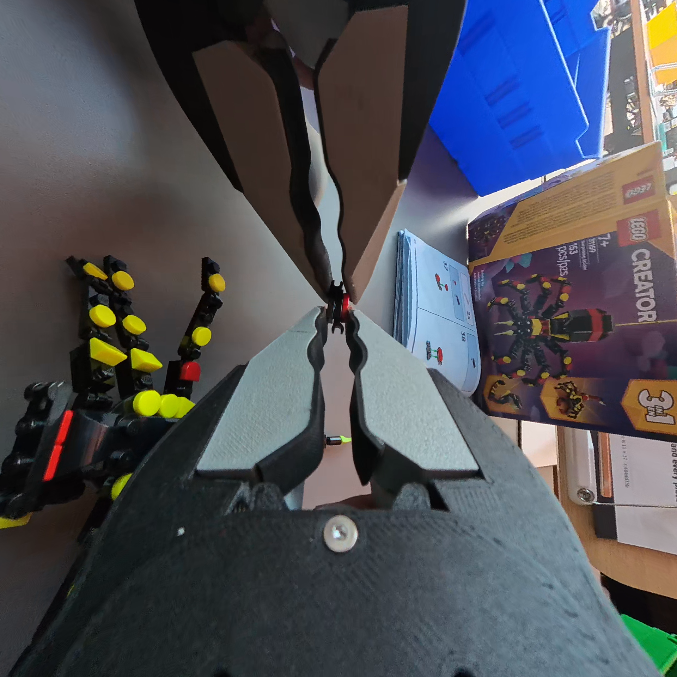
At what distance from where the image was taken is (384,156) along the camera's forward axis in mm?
93

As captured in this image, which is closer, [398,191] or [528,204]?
[398,191]

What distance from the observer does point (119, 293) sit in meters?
0.118

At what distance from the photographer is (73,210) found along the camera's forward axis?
0.394 feet

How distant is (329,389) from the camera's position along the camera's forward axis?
0.188m

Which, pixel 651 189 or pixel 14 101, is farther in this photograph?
pixel 651 189

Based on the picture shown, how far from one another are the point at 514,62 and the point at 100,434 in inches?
12.94

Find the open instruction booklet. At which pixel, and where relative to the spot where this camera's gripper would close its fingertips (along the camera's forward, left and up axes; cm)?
[439,311], offset (8.7, -8.6, 0.9)

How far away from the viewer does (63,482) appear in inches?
3.02

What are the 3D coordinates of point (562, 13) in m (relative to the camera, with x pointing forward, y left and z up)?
(0.307, -0.242, 0.351)

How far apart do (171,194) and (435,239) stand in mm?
219

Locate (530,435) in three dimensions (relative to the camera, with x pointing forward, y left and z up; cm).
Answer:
(34.6, -23.4, -11.9)

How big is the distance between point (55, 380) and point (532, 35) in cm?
34.1

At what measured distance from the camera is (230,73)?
8.8cm

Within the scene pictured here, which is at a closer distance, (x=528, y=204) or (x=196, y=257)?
(x=196, y=257)

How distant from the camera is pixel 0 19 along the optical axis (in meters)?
0.112

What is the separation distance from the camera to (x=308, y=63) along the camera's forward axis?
3.95 inches

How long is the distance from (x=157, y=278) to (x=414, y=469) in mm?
139

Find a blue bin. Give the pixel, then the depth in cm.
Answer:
(513, 91), 22.6 cm
